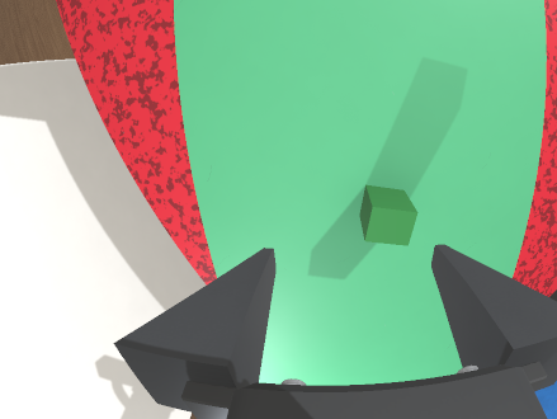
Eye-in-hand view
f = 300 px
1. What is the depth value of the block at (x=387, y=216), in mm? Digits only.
216
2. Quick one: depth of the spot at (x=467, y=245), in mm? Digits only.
266
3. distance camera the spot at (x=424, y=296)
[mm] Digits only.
299
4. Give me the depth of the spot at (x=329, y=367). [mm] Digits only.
371
